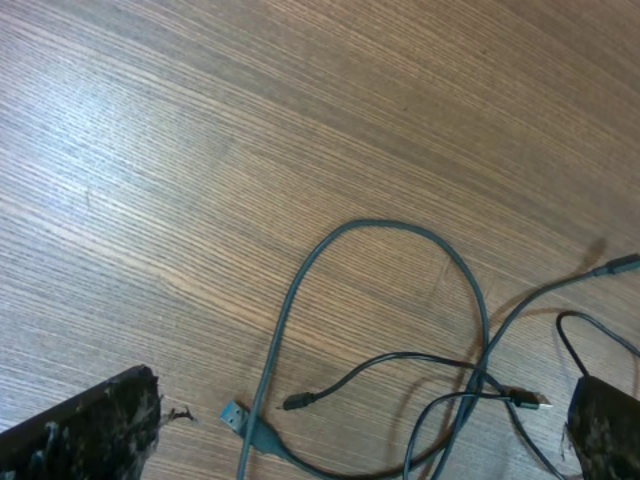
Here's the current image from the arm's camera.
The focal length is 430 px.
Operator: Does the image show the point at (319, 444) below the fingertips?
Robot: yes
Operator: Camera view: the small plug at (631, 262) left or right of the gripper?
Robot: right
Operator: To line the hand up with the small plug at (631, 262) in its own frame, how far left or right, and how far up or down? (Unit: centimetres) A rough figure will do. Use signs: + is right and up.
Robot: (21, -9)
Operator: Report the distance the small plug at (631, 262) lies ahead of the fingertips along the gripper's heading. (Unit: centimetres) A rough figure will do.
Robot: 23
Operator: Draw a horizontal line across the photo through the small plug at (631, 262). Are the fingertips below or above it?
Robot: below
